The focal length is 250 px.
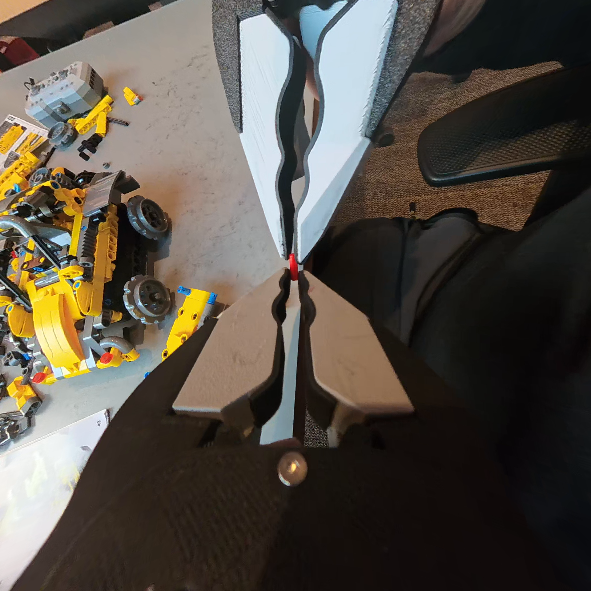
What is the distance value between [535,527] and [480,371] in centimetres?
6.4

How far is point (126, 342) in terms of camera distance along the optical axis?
0.186 meters

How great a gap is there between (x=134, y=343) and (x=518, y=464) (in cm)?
25.9

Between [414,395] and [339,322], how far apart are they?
0.035 m

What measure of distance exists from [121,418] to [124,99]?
451mm

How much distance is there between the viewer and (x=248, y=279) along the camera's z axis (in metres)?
0.202

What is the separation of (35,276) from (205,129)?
0.700 ft

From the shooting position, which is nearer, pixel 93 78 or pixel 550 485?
pixel 550 485

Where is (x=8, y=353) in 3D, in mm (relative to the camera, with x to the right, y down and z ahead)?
(-278, 56, 240)

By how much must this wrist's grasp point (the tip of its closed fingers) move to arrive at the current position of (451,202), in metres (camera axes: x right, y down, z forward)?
(0.540, -0.306, 0.706)

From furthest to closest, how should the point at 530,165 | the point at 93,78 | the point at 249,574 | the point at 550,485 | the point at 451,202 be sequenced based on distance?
the point at 451,202
the point at 93,78
the point at 530,165
the point at 550,485
the point at 249,574

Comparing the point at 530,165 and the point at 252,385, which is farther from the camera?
the point at 530,165

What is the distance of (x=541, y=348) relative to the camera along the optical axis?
0.362 feet

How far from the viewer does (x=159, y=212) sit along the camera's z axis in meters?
0.236

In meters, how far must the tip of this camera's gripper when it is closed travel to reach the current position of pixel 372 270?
0.142

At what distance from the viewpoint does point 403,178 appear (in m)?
0.939

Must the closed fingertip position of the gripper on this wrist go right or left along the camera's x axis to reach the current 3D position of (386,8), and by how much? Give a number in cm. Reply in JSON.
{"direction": "right", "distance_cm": 3.2}

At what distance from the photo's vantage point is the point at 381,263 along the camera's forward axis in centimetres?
26.6

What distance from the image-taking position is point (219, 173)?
24.8 cm

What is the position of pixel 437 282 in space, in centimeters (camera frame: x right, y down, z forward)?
(13.6, -1.2, 23.6)

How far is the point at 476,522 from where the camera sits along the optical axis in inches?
1.69

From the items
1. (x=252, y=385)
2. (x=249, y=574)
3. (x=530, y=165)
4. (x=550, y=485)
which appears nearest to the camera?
(x=249, y=574)

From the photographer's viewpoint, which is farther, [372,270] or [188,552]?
[372,270]

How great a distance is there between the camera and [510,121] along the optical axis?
21.7cm

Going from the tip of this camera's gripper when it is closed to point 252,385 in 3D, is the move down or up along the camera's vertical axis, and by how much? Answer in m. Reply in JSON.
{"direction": "down", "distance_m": 0.040}

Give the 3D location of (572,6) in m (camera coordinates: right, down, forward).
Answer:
(0.170, -0.177, 0.152)

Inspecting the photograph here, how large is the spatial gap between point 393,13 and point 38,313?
264 millimetres
